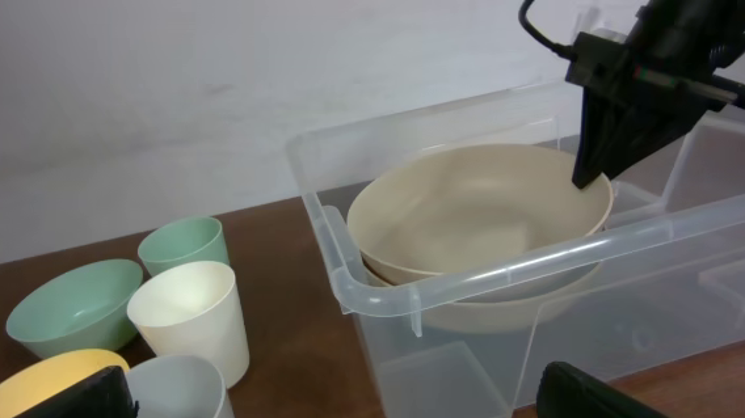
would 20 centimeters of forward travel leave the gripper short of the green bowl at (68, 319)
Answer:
yes
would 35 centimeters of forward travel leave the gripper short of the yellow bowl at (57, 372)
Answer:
no
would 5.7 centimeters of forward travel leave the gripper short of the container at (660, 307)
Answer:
yes
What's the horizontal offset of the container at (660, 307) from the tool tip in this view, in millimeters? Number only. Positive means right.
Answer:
184
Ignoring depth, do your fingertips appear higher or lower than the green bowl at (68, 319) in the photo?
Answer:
lower
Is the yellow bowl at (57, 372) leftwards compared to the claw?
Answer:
yes
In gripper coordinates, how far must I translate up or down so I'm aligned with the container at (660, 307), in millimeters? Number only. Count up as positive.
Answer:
-70
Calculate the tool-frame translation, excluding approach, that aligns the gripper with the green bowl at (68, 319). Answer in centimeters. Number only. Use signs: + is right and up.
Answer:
(-27.8, -19.4)
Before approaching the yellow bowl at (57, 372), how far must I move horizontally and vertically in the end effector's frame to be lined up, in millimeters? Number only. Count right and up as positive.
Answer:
(-211, -158)
